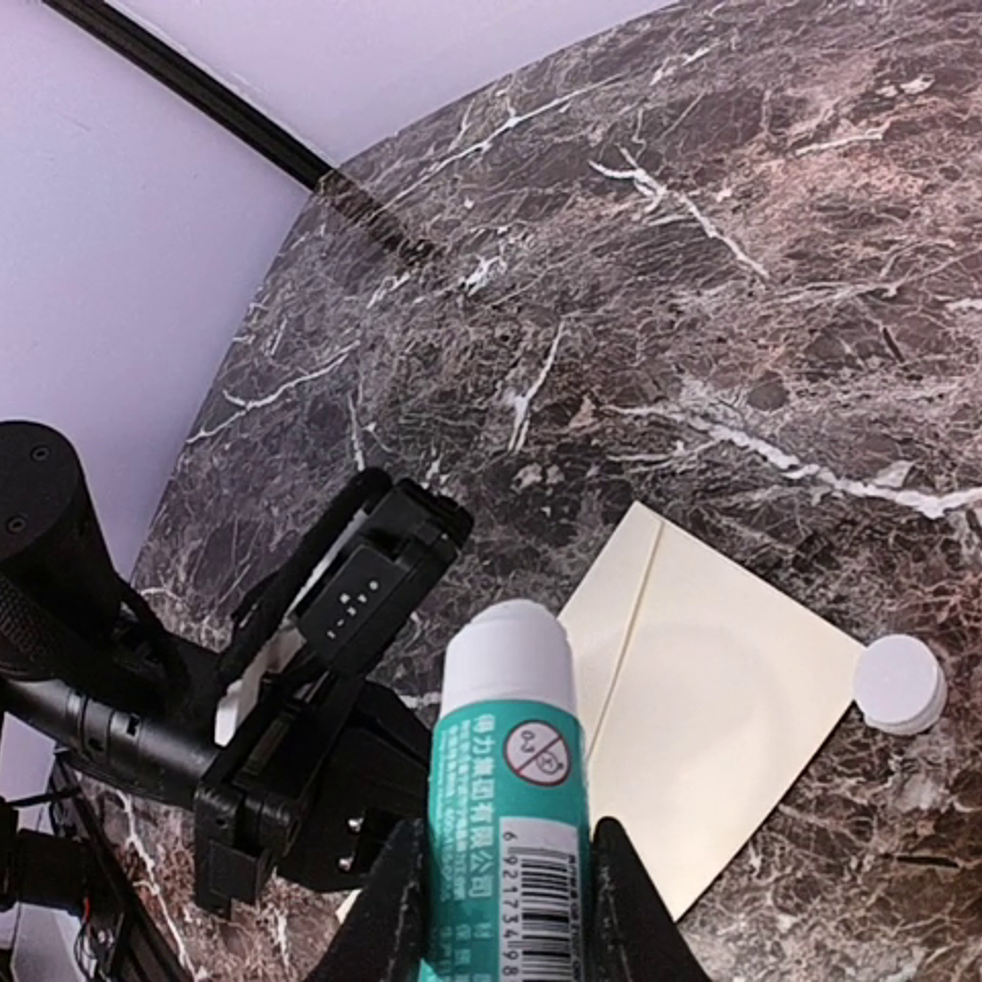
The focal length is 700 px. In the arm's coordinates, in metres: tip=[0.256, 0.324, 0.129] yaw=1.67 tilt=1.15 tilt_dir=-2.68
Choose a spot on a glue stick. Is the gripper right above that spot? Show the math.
Glue stick: pixel (508, 757)
Where the gripper would land: (772, 852)
Offset right in the picture: about 0.008 m (measured in the arm's xy plane; from this camera angle, the point appears left of the landing spot)
Offset up in the picture: about 0.011 m
Picture right, in the arm's axes = (cos(yaw), sin(yaw)) = (cos(1.67), sin(1.67)) = (-0.099, 0.995)
Picture up, in the arm's axes = (-sin(yaw), cos(yaw)) = (-0.995, -0.099)
Move = offset right * picture right + offset up * picture up = 0.008 * (-0.099, 0.995) + 0.011 * (-0.995, -0.099) = (-0.012, 0.007) m
Target = tip + move = (0.256, 0.324) + (-0.012, 0.007) = (0.244, 0.331) m
Length of the move = sqrt((-0.012)^2 + 0.007^2) = 0.014 m
Lined up (within 0.02 m)? 0.014 < 0.02, so yes
